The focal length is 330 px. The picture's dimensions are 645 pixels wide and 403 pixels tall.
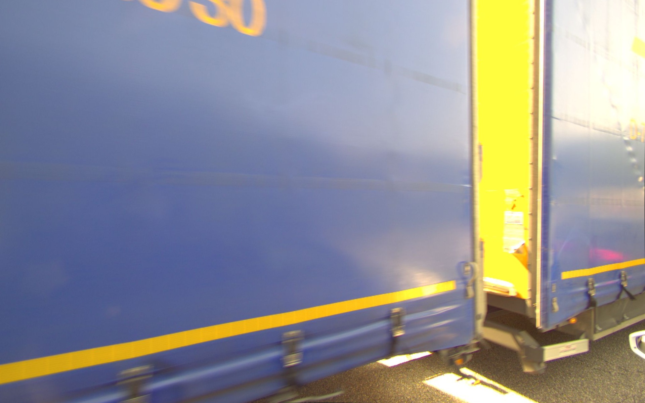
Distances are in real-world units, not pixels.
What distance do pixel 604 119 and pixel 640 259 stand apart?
1.46m

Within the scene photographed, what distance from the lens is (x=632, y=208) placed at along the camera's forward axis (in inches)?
127

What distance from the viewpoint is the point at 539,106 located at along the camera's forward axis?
2.90 meters

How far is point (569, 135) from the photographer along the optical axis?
2636 millimetres

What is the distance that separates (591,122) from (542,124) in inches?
13.6

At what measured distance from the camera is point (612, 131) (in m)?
2.95

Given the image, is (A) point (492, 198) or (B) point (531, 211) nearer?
(A) point (492, 198)

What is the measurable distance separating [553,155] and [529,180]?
0.89 feet

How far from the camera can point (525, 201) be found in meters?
2.99

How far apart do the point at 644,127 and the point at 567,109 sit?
1449 millimetres

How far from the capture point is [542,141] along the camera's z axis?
2845 mm

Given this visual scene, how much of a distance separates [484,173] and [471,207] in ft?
0.88

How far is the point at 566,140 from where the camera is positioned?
2649 mm

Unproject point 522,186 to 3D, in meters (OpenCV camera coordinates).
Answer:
(1.80, -0.15, 3.00)

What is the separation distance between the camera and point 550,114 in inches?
111

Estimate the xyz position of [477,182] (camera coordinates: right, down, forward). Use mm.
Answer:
(972, -132, 2110)

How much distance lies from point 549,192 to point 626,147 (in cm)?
103

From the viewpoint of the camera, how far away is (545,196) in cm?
285

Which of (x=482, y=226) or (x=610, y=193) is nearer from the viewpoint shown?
(x=482, y=226)

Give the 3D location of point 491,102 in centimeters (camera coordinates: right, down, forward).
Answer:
(110, -64, 219)
